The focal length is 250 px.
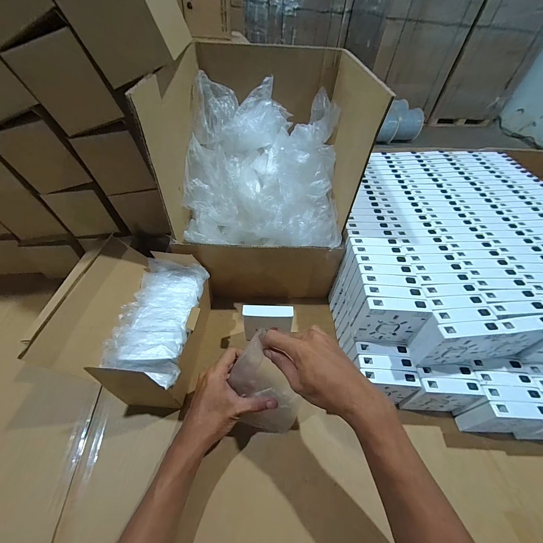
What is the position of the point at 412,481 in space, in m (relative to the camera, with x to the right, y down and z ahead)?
(0.133, 0.199, 0.238)

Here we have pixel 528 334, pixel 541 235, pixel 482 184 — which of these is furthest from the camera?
pixel 482 184

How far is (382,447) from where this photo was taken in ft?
0.824

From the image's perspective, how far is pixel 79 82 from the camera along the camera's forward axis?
1.130 ft

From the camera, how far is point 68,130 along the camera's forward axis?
36.2 centimetres

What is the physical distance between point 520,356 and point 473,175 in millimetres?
430

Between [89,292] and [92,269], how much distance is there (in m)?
0.039

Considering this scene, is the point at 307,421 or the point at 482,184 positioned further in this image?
the point at 482,184

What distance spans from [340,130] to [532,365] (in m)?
0.529

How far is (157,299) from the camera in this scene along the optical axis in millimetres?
412

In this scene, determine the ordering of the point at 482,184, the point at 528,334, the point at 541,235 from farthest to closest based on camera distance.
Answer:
1. the point at 482,184
2. the point at 541,235
3. the point at 528,334

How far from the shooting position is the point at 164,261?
453 millimetres

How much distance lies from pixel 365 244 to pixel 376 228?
2.22 inches

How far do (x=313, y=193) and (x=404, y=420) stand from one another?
1.355 ft

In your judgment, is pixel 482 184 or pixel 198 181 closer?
pixel 198 181

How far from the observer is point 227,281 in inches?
19.61

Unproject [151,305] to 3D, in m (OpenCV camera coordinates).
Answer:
(-0.193, 0.054, 0.404)

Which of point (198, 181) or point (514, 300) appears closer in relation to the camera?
point (514, 300)

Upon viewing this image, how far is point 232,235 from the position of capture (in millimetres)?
507

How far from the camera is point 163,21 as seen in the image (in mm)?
376

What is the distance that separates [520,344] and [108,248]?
0.645 meters

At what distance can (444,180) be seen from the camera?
0.583 meters

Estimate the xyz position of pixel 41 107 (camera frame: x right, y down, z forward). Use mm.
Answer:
(-306, -218, 335)
